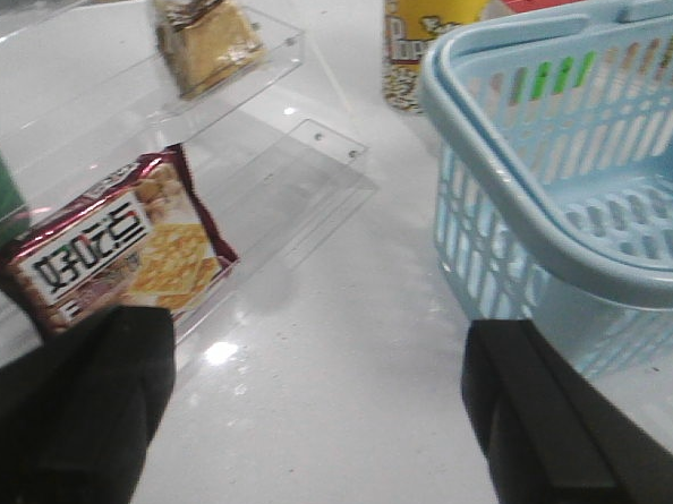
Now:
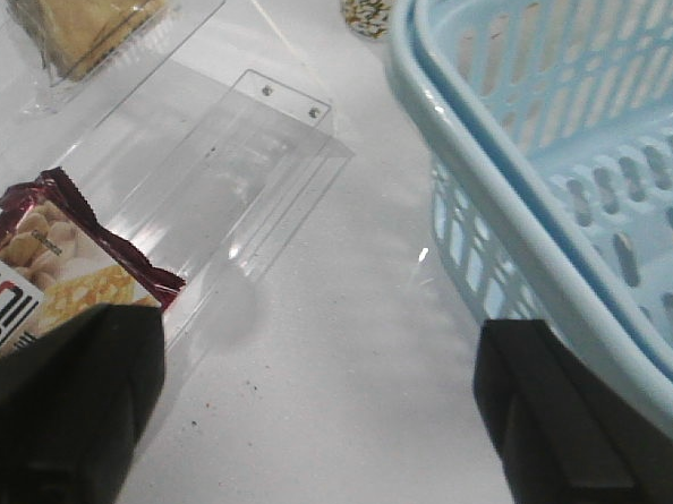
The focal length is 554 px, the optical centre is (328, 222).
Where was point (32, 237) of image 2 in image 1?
[155, 184]
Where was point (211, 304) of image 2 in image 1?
[256, 278]
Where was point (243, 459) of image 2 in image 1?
[269, 387]
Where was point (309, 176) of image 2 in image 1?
[342, 200]
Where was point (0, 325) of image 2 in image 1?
[121, 241]
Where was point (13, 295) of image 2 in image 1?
[134, 221]
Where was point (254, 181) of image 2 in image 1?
[299, 199]
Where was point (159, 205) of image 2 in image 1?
[224, 208]
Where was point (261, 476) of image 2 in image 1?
[282, 400]
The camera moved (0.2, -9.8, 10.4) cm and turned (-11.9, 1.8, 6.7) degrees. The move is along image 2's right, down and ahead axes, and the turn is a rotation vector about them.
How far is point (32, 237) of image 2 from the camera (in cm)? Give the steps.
Same point in image 1: (155, 184)
Lens distortion: small
Without the rotation = (155, 184) rotated by (11.9, -1.8, -6.7) degrees = (119, 87)
Shift in y = 87 - 237 = -150 px
Pixels from centre = 87 - 222 = -135 px
Depth = (focal length · move down - pixels from centre · move ahead) / shift = (554 · (-9.8) - (-135) · 10.4) / (-150) = (-5429.2 - (-1404)) / (-150) = -4025.2 / (-150) = 26.8 cm
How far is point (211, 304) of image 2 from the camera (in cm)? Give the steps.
Same point in image 1: (256, 278)
Lens distortion: small
Without the rotation = (256, 278) rotated by (11.9, -1.8, -6.7) degrees = (239, 172)
Shift in y = 172 - 304 = -132 px
Pixels from centre = 172 - 222 = -50 px
Depth = (focal length · move down - pixels from centre · move ahead) / shift = (554 · (-9.8) - (-50) · 10.4) / (-132) = (-5429.2 - (-520)) / (-132) = -4909.2 / (-132) = 37.2 cm
